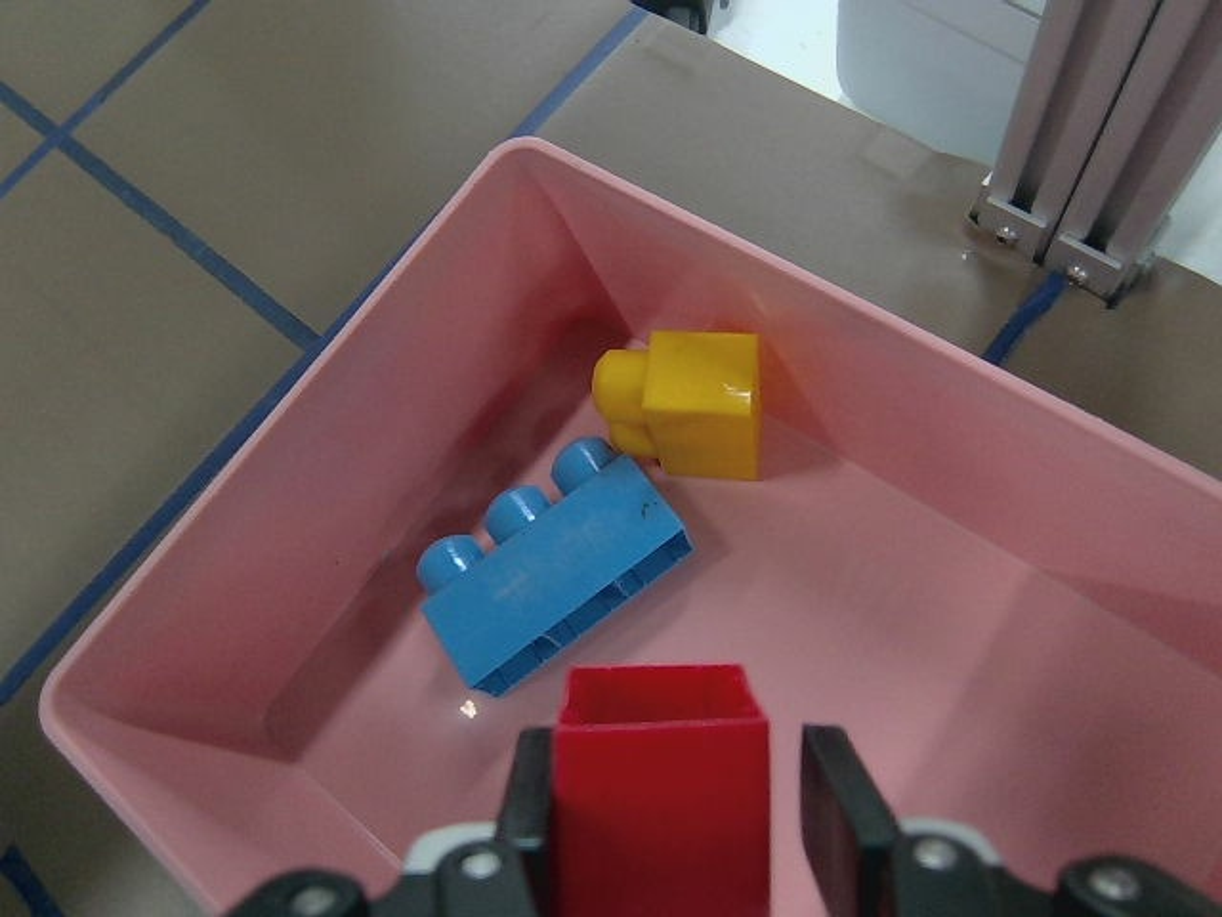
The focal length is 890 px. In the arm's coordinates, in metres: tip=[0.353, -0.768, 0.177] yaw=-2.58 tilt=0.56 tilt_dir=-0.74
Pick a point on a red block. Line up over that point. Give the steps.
Red block: at (659, 784)
Where the gripper would land: (680, 778)
Error right in the picture ≈ 0.000 m
Error up in the picture ≈ -0.004 m
Picture right, in the arm's axes = (cos(yaw), sin(yaw)) = (cos(-2.58), sin(-2.58)) = (-0.846, -0.533)
Picture up, in the arm's axes = (-sin(yaw), cos(yaw)) = (0.533, -0.846)
Move = error right × picture right + error up × picture up = 0.000 × (-0.846, -0.533) + (-0.004) × (0.533, -0.846) = (-0.002, 0.003) m
Goal = tip + move = (0.353, -0.768) + (-0.002, 0.003) = (0.351, -0.765) m
Length of the move = √((-0.002)² + 0.003²) = 0.004 m
Already lined up (within 0.02 m)? 0.004 < 0.02, so yes
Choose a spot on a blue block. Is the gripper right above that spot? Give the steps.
Blue block: at (556, 583)
Where the gripper would land: (680, 778)
Error right in the picture ≈ -0.055 m
Error up in the picture ≈ 0.077 m
Picture right, in the arm's axes = (cos(yaw), sin(yaw)) = (cos(-2.58), sin(-2.58)) = (-0.846, -0.533)
Picture up, in the arm's axes = (-sin(yaw), cos(yaw)) = (0.533, -0.846)
Move = error right × picture right + error up × picture up = -0.055 × (-0.846, -0.533) + 0.077 × (0.533, -0.846) = (0.088, -0.036) m
Goal = tip + move = (0.353, -0.768) + (0.088, -0.036) = (0.441, -0.804) m
Length of the move = √(0.088² + (-0.036)²) = 0.095 m
Lined up (within 0.02 m)? 0.095 ≥ 0.02, so no
